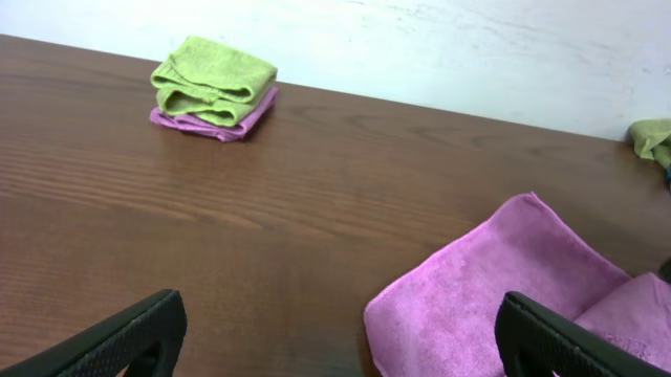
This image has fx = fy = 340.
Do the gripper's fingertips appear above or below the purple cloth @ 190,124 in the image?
below
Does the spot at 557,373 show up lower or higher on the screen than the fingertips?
lower
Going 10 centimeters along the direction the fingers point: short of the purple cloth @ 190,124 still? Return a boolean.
true
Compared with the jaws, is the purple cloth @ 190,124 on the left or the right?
left
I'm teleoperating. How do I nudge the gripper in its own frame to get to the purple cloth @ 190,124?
17.8 centimeters to the left, 3.7 centimeters down, 32.8 centimeters forward
